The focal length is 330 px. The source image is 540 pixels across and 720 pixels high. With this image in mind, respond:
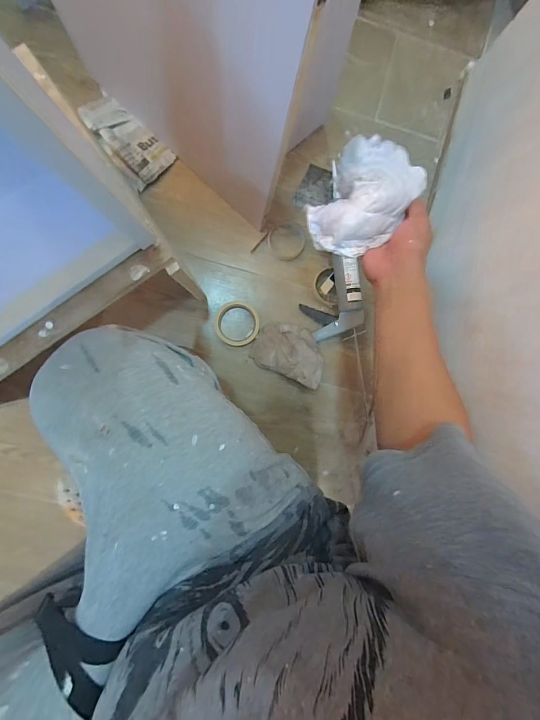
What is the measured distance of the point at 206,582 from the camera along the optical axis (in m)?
0.33

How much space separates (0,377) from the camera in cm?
42.1

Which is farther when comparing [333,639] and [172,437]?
[172,437]

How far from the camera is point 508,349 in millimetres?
432

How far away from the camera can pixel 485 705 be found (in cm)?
13.5

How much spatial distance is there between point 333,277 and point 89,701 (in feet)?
2.39

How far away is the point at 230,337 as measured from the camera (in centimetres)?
76.3

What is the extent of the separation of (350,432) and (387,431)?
40.9 cm

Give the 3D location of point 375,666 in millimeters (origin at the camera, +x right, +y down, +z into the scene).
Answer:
(54, 157, 169)

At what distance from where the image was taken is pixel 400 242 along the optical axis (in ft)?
1.40

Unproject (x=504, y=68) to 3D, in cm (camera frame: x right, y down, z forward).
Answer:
(42.0, -52.2, 59.4)

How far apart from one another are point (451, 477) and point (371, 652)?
133 millimetres

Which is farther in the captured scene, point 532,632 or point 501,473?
point 501,473

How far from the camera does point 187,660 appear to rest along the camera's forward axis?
0.28 meters

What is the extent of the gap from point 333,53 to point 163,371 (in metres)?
0.77

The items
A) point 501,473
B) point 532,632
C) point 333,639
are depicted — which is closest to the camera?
point 532,632

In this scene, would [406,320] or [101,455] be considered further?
[406,320]

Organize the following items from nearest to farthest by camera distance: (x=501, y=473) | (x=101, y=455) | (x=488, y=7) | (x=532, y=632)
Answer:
(x=532, y=632) → (x=101, y=455) → (x=501, y=473) → (x=488, y=7)

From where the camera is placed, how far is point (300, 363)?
2.456 ft

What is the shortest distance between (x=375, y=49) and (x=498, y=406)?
2.719ft

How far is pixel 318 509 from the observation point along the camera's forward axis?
0.39 metres

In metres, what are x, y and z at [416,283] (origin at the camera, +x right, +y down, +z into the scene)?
(0.178, -0.093, 0.404)

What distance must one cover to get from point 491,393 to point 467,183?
1.400 ft
